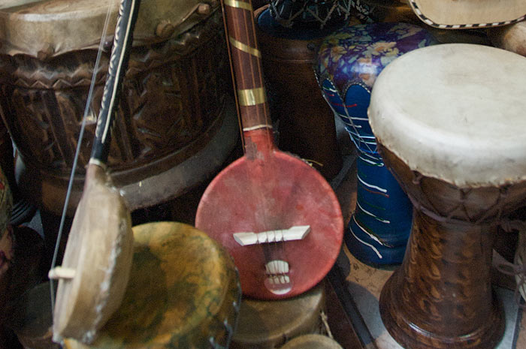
Question: What depth does the camera see the gold metal band on neck at (x=244, y=47) at, in cm? Roughly is fine. Return JSON.
Answer: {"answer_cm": 105}

Question: Tell me the distance between the floral painted drum at (x=351, y=104) and the drum shell at (x=299, y=100). Use cm. Roughly is fine. Return JSON.
Answer: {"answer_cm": 30}

Question: Is the drum shell at (x=299, y=100) more than 300 cm from where the picture was taken? Return JSON.
Answer: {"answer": false}

